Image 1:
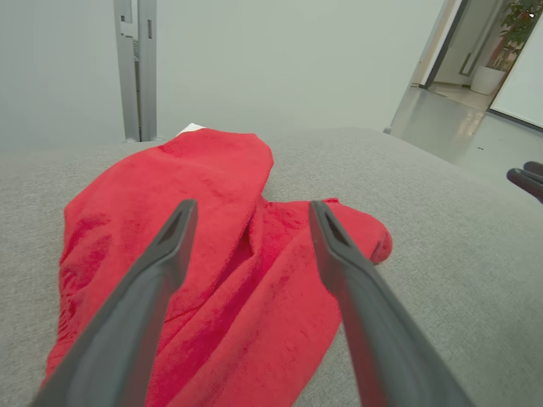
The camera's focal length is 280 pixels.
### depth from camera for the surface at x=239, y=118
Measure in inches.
30.9 inches or so.

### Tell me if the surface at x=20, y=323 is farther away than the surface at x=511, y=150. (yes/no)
No

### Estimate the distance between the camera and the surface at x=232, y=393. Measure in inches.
Estimated at 5.4 inches.

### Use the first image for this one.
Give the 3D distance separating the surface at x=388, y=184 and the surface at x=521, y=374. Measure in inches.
Estimated: 9.6 inches.

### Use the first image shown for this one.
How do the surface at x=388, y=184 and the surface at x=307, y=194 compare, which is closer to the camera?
It's the surface at x=307, y=194.

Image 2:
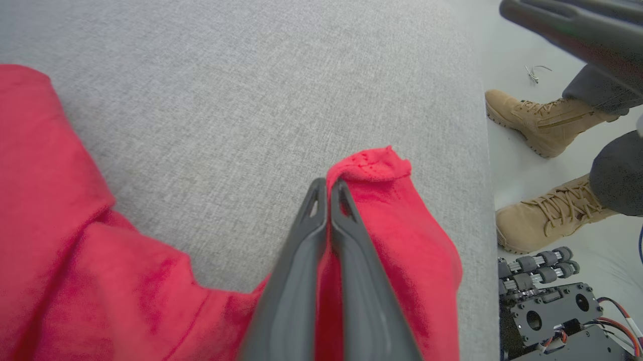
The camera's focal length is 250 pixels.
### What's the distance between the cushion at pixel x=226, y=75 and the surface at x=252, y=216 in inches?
That's roughly 3.8 inches.

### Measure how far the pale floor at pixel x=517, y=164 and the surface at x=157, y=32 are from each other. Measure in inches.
31.9 inches

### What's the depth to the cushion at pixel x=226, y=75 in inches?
That's 6.1 inches.

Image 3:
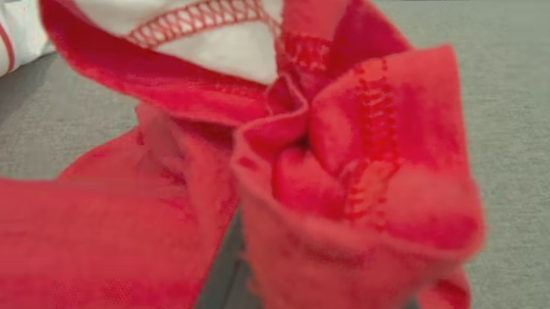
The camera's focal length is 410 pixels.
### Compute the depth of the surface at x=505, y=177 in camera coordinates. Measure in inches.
Roughly 8.2 inches.

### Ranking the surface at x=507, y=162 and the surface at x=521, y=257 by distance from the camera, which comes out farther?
The surface at x=507, y=162, I'd say.

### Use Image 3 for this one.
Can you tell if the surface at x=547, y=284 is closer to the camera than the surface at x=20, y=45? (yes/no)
Yes

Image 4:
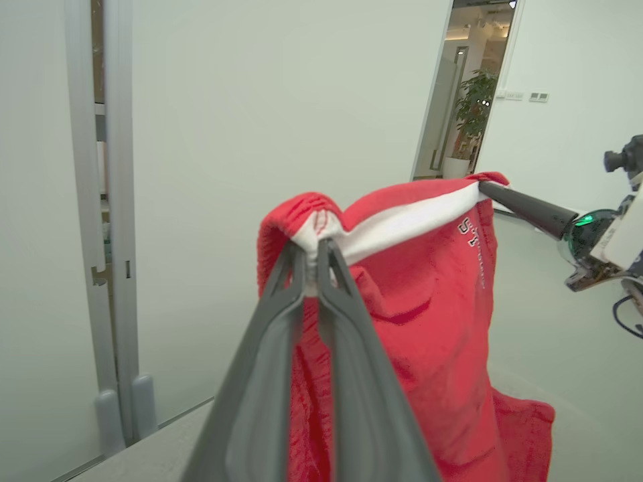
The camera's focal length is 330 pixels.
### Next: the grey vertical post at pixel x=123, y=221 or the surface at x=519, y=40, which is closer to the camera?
The grey vertical post at pixel x=123, y=221 is closest.

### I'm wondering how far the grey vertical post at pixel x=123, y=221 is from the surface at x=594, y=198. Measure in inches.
144.1 inches or so.

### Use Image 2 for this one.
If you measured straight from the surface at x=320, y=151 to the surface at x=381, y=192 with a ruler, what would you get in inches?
I get 1.8 inches.

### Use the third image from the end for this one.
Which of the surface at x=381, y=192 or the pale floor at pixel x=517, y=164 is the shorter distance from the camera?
The closer one is the surface at x=381, y=192.

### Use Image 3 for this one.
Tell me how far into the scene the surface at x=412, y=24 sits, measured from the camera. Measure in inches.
Roughly 11.1 inches from the viewpoint.

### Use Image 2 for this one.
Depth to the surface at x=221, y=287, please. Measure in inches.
The surface at x=221, y=287 sits about 3.8 inches away.

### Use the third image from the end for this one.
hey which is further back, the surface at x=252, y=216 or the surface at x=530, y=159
Farther: the surface at x=530, y=159

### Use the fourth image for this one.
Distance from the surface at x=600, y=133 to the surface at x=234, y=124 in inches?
That's roughly 135.4 inches.

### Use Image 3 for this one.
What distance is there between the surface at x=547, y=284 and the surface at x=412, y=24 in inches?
Somewhere around 7.2 inches.

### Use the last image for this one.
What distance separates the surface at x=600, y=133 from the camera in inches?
Maybe 111.2 inches.

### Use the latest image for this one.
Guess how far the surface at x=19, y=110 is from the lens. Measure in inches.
Its depth is about 15.1 inches.

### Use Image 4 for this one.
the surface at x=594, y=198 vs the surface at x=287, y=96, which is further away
I think the surface at x=594, y=198.

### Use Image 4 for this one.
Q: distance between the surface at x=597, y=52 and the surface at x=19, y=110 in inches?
Around 151.8 inches.

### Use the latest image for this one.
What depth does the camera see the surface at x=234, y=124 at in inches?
Roughly 24.8 inches.

